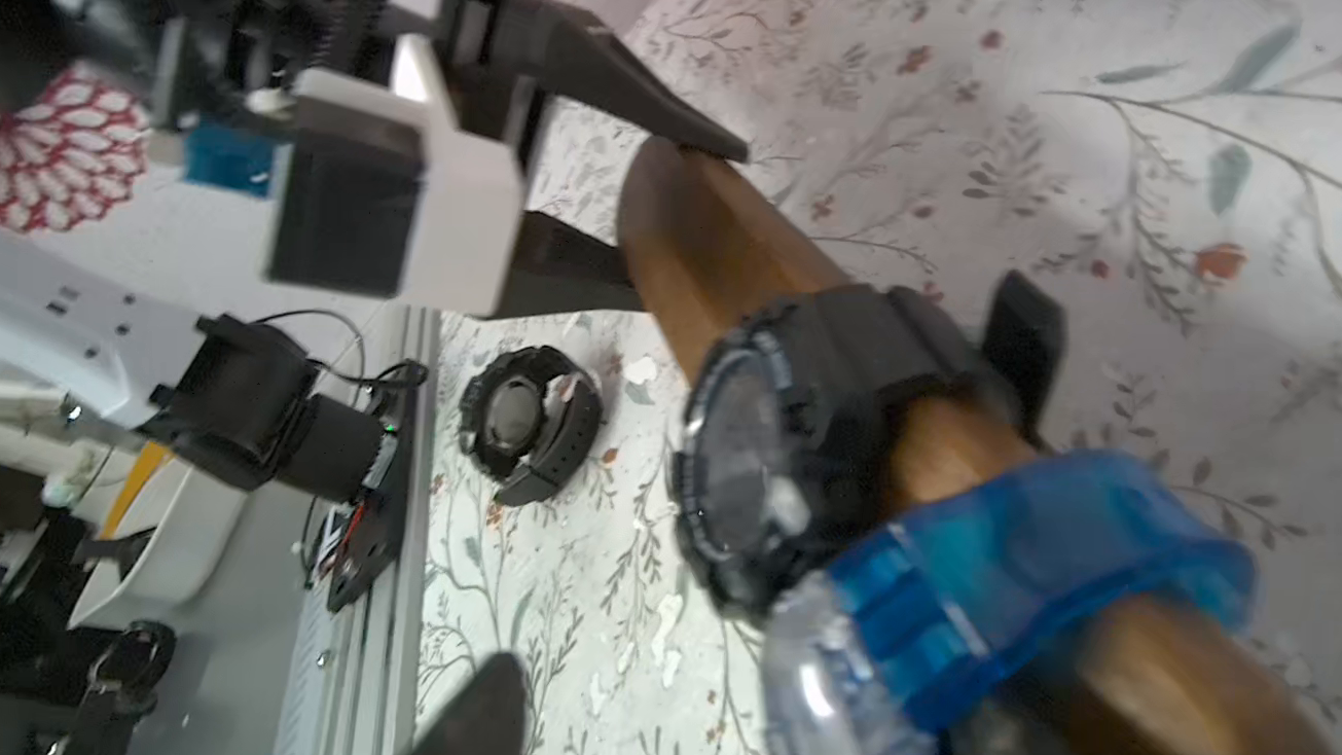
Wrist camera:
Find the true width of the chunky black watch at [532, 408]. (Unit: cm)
7.1 cm
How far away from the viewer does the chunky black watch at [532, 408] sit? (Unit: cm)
38.4 cm
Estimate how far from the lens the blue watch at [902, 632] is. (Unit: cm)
8.0 cm
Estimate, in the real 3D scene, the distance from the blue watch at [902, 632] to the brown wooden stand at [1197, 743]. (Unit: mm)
32 mm
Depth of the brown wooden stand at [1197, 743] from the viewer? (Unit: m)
0.074 m
